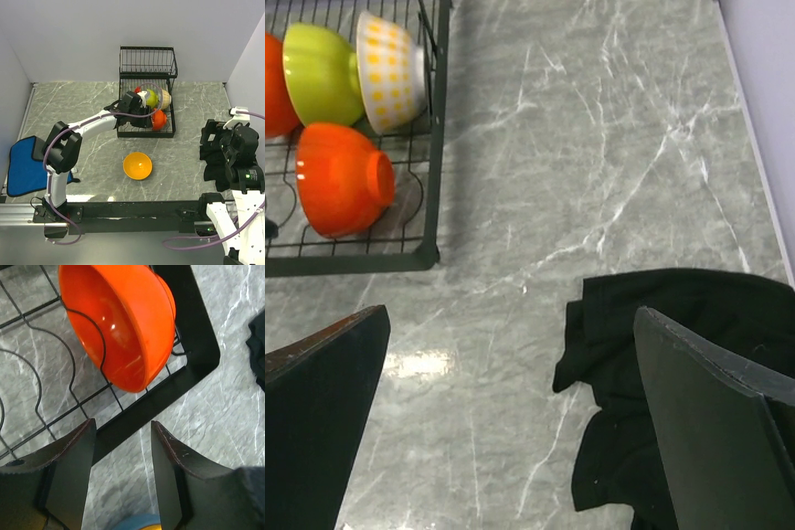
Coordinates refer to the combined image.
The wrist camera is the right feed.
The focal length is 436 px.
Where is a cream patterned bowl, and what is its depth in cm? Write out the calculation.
Pixel: (388, 72)
Endpoints: (358, 72), (423, 70)
Apparent size = sqrt((423 - 358)^2 + (72 - 70)^2) = 65 px
Actual size ≈ 6.3 cm
Distance from the camera = focal length * actual size / apparent size = 436 * 6.3 / 65 = 42.3 cm
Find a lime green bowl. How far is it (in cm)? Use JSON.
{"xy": [323, 72], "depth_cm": 42.2}
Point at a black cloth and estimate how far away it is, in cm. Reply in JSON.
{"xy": [697, 300], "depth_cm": 39.8}
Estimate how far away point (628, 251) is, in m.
0.44
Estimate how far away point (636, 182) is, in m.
0.47
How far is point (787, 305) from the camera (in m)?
0.40
